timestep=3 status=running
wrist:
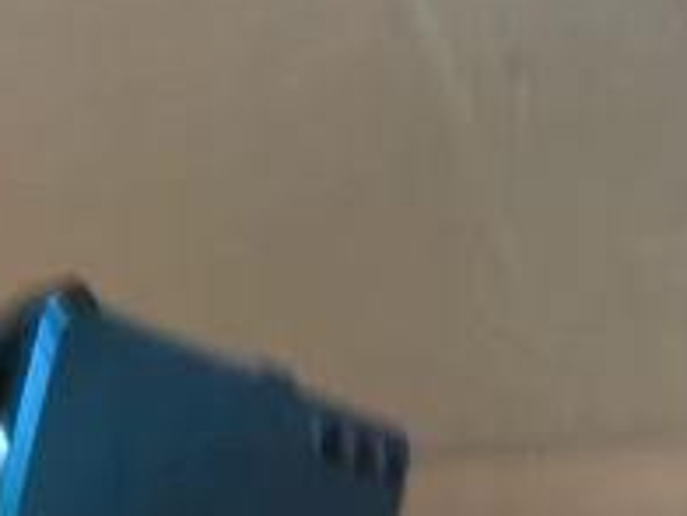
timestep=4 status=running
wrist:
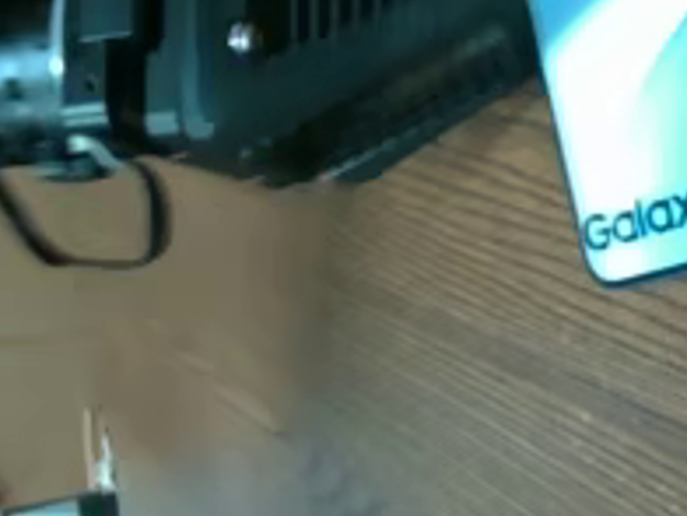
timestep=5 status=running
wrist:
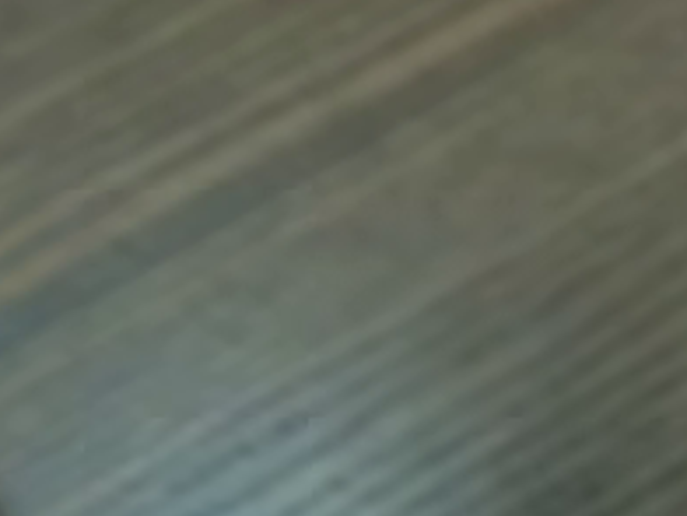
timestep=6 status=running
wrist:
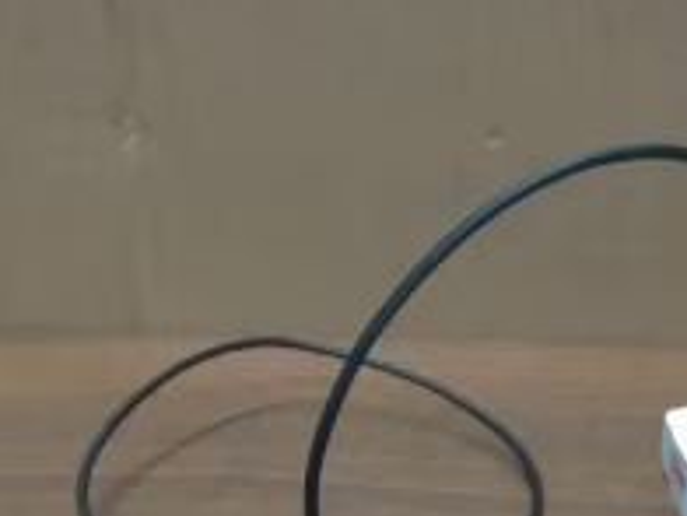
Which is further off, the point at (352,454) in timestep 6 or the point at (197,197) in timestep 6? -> the point at (197,197) in timestep 6
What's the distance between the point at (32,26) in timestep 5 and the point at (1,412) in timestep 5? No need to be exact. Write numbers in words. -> seven centimetres
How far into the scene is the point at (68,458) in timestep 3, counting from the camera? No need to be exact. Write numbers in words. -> twenty-eight centimetres
